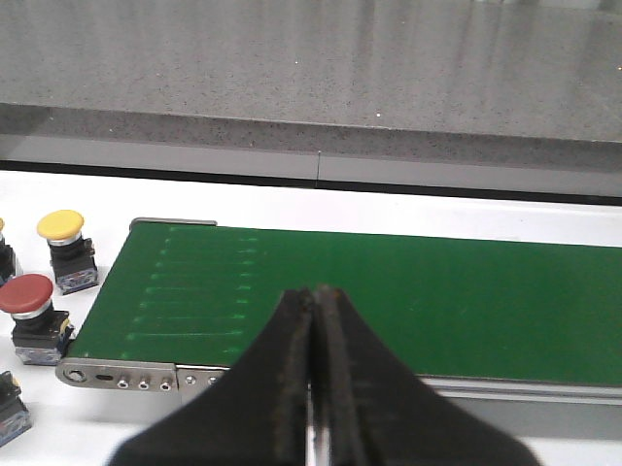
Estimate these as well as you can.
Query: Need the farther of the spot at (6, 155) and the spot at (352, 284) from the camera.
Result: the spot at (6, 155)
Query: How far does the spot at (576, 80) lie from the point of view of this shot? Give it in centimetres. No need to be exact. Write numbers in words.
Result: seventy-one centimetres
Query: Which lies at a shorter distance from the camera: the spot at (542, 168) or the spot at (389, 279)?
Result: the spot at (389, 279)
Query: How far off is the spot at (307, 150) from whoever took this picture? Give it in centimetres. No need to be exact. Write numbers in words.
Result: fifty-nine centimetres
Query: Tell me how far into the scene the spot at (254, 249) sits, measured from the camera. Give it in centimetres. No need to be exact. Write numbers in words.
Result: forty-two centimetres
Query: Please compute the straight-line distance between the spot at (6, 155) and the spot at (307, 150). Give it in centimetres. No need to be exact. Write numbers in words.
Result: thirty-eight centimetres
